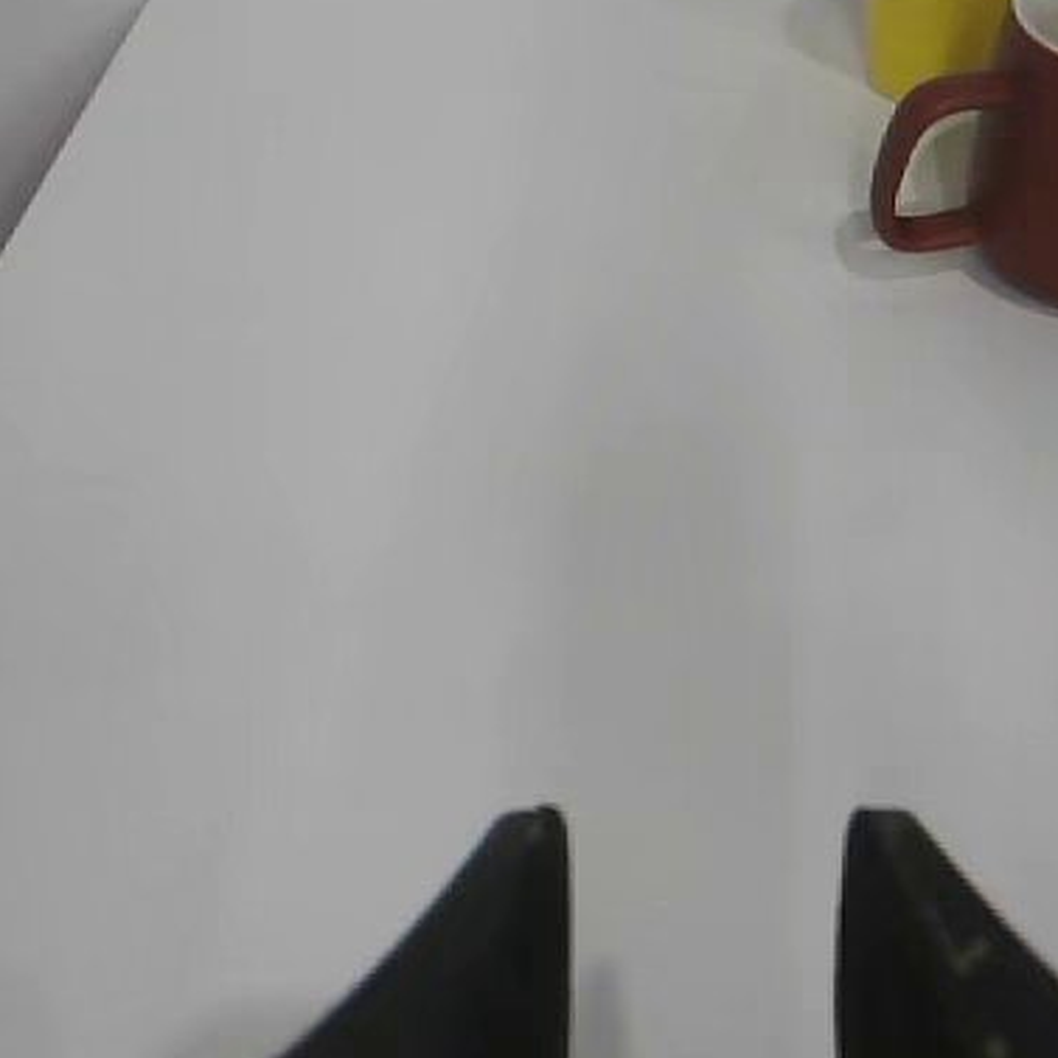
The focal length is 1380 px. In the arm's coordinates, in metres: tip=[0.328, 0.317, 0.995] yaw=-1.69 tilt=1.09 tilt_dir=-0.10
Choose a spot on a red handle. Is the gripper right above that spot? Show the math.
Red handle: pixel (944, 96)
Going straight down, the gripper lands: below the image
Gap right in the image: about 0.070 m
Gap up in the image: about 0.306 m
Image right, in the arm's axes = (cos(yaw), sin(yaw)) = (cos(-1.69), sin(-1.69)) = (-0.119, -0.993)
Image up, in the arm's axes = (-sin(yaw), cos(yaw)) = (0.993, -0.119)
Move = gap right * image right + gap up * image up = 0.070 * (-0.119, -0.993) + 0.306 * (0.993, -0.119) = (0.296, -0.106) m
Target = tip + move = (0.328, 0.317) + (0.296, -0.106) = (0.624, 0.211) m
Length of the move = sqrt(0.296^2 + (-0.106)^2) = 0.314 m
Lined up (within 0.02 m)? 0.314 >= 0.02, so no
